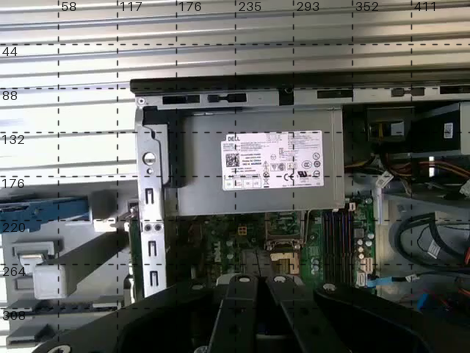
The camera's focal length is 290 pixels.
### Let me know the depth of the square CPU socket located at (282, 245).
That's 37.1 cm.

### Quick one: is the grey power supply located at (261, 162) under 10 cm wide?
yes

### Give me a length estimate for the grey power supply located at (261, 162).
I make the grey power supply located at (261, 162) about 12.2 cm.

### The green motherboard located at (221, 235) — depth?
About 36.9 cm.

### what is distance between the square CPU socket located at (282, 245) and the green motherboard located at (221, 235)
Close to 7.9 cm.

